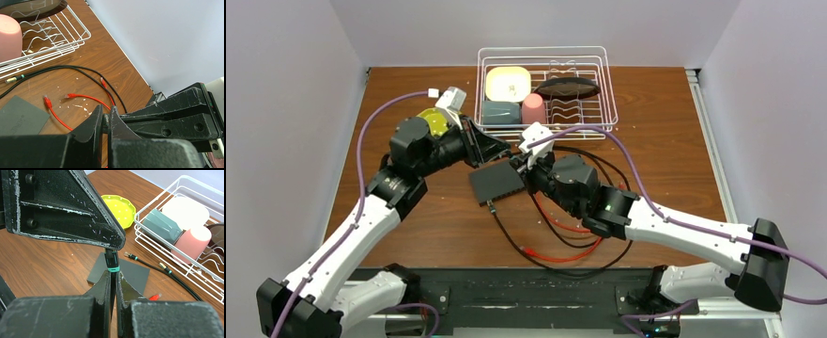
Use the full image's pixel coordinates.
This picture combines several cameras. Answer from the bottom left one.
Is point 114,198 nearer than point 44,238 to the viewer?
No

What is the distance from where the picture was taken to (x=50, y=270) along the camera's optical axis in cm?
41.9

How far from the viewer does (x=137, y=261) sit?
0.443 m

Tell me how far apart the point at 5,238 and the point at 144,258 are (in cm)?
48.1

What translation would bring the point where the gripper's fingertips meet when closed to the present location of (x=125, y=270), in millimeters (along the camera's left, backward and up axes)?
(-34, -251, -25)

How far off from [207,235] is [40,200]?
1.224 feet

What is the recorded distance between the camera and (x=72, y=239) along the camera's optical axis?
0.108m

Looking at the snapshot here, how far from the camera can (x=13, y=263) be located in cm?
42.7

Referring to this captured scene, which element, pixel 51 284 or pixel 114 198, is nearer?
pixel 51 284

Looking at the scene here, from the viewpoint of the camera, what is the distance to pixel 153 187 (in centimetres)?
63.5

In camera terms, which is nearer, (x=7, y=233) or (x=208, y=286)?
(x=208, y=286)

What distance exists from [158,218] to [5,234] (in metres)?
0.517

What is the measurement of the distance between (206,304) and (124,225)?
486mm

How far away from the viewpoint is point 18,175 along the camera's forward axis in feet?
0.273

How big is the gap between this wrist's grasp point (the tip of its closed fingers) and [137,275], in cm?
25.6

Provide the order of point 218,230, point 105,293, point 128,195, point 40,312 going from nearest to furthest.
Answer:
1. point 40,312
2. point 105,293
3. point 218,230
4. point 128,195

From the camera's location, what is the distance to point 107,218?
0.106 m

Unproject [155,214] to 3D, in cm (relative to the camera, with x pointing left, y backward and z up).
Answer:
(-12.2, -41.0, 12.3)

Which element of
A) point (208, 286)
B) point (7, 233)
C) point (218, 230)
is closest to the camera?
point (218, 230)

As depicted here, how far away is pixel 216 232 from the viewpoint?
0.369m

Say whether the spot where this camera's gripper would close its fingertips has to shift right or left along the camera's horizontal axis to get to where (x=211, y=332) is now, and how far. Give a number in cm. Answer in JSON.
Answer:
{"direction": "right", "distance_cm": 2.2}

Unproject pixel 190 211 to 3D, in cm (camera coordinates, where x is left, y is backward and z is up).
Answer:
(-26.2, -47.4, 15.5)

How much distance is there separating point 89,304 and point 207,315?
0.029 meters

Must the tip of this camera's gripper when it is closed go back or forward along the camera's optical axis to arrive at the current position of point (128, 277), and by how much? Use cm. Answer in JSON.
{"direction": "forward", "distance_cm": 24.1}

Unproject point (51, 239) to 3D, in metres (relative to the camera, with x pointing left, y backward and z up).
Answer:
(0.048, -0.103, 0.013)

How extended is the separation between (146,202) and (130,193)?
0.087 meters

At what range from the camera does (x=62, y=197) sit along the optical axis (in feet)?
0.323
